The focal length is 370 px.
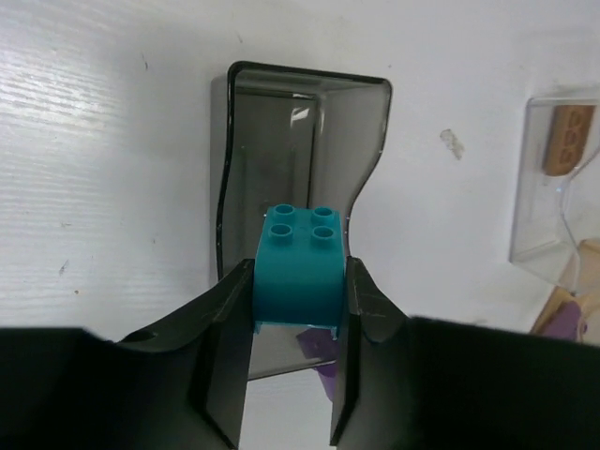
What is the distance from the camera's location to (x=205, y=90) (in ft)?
0.670

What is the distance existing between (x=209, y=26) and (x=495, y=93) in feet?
0.718

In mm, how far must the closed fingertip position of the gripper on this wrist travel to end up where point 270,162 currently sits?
102

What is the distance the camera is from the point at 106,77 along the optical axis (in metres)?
0.184

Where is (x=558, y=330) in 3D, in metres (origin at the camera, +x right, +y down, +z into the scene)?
(0.278, 0.110, 0.392)

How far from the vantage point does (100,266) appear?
0.697ft

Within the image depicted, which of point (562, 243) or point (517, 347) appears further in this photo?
point (562, 243)

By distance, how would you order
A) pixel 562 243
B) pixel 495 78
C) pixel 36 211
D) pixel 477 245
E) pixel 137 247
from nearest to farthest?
pixel 36 211, pixel 137 247, pixel 495 78, pixel 477 245, pixel 562 243

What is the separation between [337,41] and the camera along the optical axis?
8.81 inches

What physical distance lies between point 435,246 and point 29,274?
0.937 ft

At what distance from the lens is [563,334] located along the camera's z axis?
15.19 inches

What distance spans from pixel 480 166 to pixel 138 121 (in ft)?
0.847

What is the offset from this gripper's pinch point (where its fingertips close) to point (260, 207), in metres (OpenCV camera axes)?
(-0.020, -0.030, 0.089)

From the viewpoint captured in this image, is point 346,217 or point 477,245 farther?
point 477,245

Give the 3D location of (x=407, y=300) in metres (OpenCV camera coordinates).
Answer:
(0.093, 0.062, 0.319)

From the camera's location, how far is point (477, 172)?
0.303 metres

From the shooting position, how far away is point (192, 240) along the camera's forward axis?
229 mm

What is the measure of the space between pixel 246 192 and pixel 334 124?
0.069m

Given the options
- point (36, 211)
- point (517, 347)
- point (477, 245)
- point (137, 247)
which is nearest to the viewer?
point (517, 347)

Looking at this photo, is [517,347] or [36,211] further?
[36,211]

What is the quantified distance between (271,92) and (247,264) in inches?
4.87

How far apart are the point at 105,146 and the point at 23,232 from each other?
6.2cm

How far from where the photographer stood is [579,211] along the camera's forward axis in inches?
14.76

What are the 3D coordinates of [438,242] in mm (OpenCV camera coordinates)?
(117, 12, 310)

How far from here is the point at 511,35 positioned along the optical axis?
27.2cm

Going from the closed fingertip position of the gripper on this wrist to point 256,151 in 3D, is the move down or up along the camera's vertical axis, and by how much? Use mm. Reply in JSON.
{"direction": "up", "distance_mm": 64}

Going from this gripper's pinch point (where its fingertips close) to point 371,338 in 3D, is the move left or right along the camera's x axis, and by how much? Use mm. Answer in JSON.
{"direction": "right", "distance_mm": 20}
